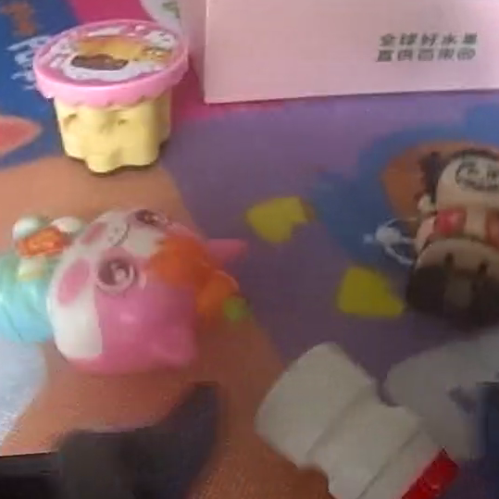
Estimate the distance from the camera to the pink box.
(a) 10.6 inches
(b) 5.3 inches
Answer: a
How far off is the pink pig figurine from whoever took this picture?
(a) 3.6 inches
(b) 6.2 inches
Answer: b
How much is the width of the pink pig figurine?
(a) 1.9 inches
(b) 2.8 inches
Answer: a
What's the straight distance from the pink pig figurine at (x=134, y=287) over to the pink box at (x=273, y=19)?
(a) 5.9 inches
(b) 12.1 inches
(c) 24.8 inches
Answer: a
